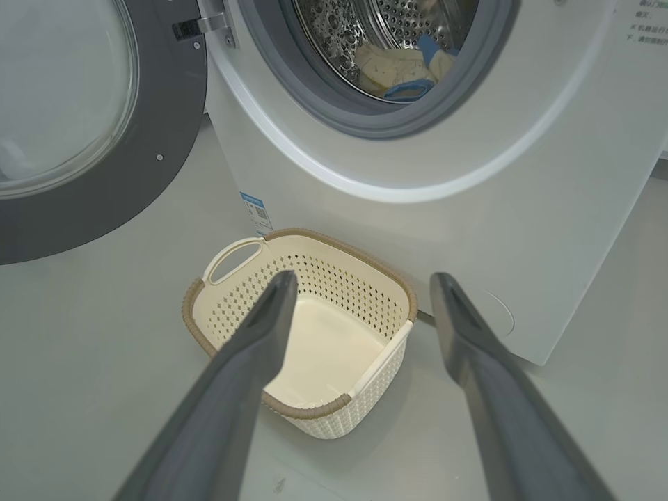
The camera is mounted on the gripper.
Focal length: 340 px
Question: Find the depth of the spot at pixel (296,413). Give it in mm. Answer in a sentence.
Answer: The camera's distance to the spot at pixel (296,413) comes out to 319 mm.

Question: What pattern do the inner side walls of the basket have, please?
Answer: Rows of small holes

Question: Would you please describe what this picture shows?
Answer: A cream basket with a tan rim sits on a grey floor in front of a white front-loading washing machine with some fabric in its drum, while two grey gripper fingers reach in from the bottom.

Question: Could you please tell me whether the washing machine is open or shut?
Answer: The washing machine's door is open.

